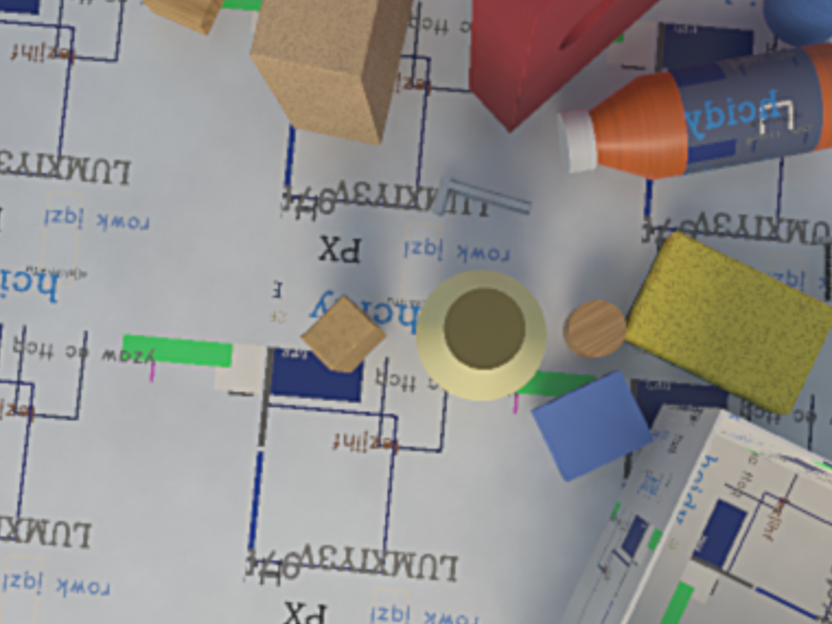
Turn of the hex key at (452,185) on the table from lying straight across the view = 17°
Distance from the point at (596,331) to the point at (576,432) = 0.050m
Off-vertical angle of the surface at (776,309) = 90°
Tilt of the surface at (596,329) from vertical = 90°
